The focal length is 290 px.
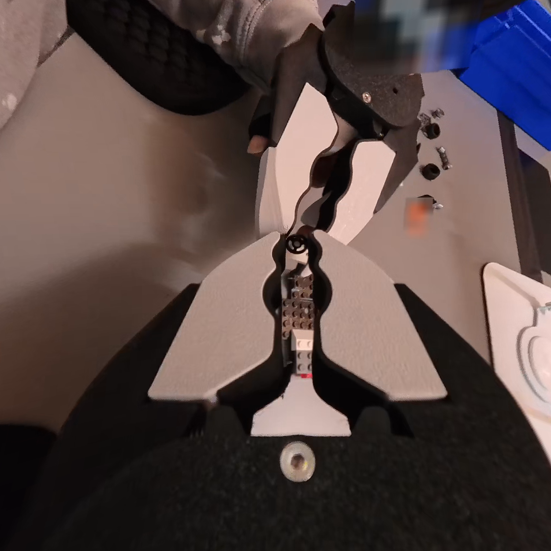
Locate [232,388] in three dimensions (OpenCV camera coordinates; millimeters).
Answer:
(-9, 24, 68)

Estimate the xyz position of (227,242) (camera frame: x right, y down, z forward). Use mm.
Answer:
(-37, -28, 239)

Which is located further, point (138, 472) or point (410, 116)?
point (410, 116)

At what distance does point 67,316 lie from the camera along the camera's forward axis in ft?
0.622

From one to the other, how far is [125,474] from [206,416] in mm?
17

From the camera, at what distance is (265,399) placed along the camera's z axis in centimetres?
7.9

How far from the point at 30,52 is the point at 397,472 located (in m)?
0.286

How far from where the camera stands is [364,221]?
160 millimetres

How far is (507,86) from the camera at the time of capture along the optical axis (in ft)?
1.518

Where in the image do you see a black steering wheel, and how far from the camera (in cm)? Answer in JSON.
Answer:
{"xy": [296, 243], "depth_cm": 13.8}

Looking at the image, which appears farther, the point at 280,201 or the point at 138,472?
the point at 280,201

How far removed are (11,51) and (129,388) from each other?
22.7cm

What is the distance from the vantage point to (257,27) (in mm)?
213

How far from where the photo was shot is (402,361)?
0.230ft

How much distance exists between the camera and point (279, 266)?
0.379 feet

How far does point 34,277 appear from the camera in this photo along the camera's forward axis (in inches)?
7.43

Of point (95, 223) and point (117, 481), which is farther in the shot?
point (95, 223)

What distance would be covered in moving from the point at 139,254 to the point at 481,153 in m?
0.515
